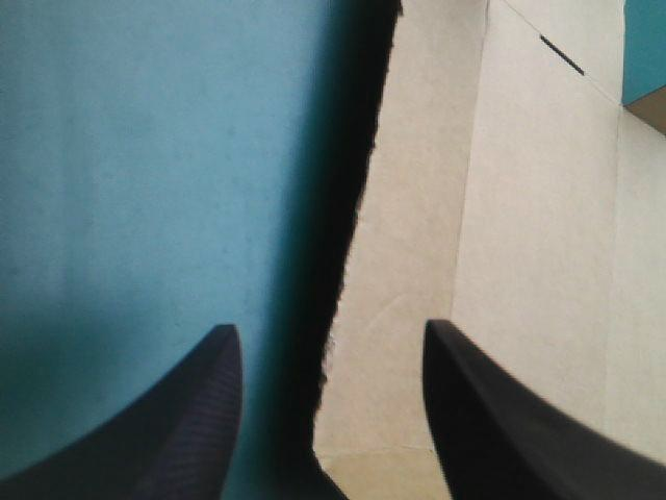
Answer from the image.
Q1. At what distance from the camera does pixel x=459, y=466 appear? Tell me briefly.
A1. Relative to the camera, pixel x=459, y=466 sits at a depth of 9.6 cm.

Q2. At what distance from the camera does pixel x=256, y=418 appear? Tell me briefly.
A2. Relative to the camera, pixel x=256, y=418 sits at a depth of 21.7 cm.

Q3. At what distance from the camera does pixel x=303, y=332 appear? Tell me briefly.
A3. Relative to the camera, pixel x=303, y=332 sits at a depth of 23.5 cm.

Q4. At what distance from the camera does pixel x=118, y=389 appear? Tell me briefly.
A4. Relative to the camera, pixel x=118, y=389 sits at a depth of 19.0 cm.

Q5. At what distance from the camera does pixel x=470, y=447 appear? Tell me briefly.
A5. Relative to the camera, pixel x=470, y=447 sits at a depth of 8.8 cm.

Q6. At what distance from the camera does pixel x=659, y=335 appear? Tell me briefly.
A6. Relative to the camera, pixel x=659, y=335 sits at a depth of 42.9 cm.

